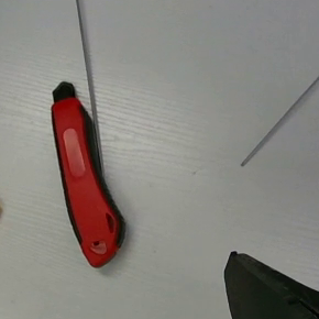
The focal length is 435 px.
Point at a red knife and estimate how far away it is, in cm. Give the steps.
Pixel: (85, 187)
Edges: (62, 180), (101, 168)
Size in the image = √((101 − 62)² + (180 − 168)²) = 41 px
True size ≈ 3.2 cm
Depth = focal length × true size / size in the image = 435 × 3.2 / 41 = 34.0 cm
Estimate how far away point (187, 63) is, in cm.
35.3
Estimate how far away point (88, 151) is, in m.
0.34
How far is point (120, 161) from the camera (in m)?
0.35
